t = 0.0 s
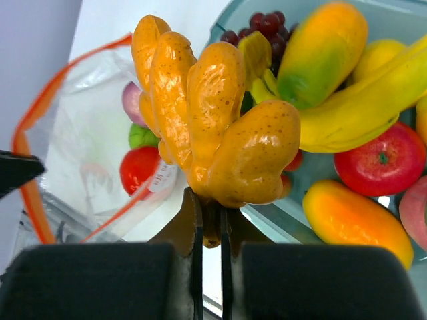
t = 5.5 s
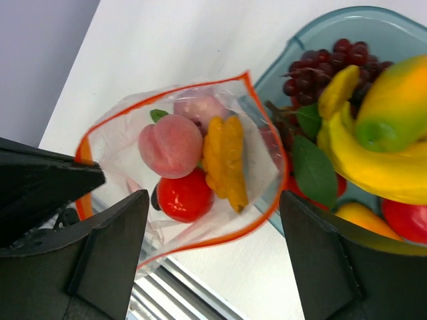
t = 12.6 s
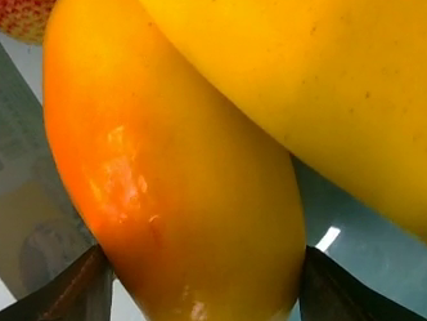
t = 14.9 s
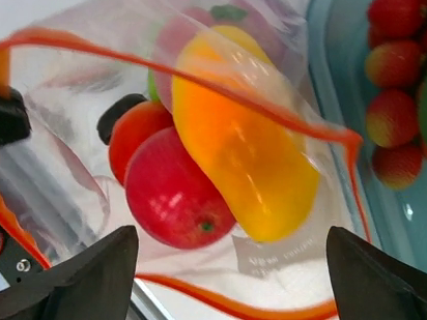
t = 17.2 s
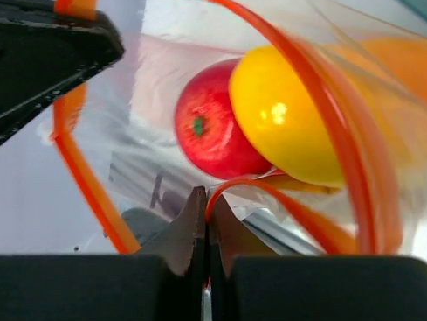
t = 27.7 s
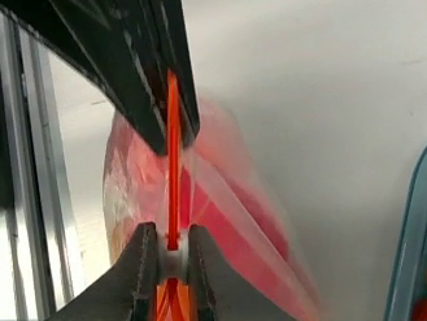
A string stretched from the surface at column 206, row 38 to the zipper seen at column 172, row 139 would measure 14 inches.
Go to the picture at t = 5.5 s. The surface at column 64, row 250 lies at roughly 3 inches from the camera.
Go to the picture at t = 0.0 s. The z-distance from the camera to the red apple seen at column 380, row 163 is 9 inches.
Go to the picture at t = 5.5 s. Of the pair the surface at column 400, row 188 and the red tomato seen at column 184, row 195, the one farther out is the red tomato seen at column 184, row 195.
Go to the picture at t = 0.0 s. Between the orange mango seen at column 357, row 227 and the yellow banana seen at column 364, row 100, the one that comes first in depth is the yellow banana.
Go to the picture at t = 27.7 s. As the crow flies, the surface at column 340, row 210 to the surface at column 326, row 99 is 4 inches.
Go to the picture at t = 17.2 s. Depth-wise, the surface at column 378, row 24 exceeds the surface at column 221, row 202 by 8 inches.
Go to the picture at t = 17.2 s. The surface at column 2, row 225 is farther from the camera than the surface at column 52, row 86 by 20 inches.
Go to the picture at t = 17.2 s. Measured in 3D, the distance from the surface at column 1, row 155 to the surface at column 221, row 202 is 23 inches.
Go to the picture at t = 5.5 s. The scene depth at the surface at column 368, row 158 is 10 inches.
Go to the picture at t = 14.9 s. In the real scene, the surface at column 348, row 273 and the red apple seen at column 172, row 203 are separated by 5 inches, point to point.
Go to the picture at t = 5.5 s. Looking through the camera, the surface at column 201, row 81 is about 17 inches away.
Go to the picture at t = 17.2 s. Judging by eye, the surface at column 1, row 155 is 23 inches from the camera.
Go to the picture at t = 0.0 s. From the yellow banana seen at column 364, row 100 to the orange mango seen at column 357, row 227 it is 5 inches.
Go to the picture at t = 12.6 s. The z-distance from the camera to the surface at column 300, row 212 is 5 inches.
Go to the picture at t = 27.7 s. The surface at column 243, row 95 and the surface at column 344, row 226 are 6 inches apart.
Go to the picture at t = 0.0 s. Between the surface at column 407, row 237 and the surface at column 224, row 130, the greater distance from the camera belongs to the surface at column 407, row 237.
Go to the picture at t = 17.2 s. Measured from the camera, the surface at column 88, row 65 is 5 inches away.
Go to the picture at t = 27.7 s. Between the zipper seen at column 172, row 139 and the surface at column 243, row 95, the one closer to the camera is the zipper seen at column 172, row 139.
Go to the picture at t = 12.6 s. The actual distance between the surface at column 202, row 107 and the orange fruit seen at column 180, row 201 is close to 1 inch.
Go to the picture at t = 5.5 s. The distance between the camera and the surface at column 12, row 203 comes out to 6 inches.
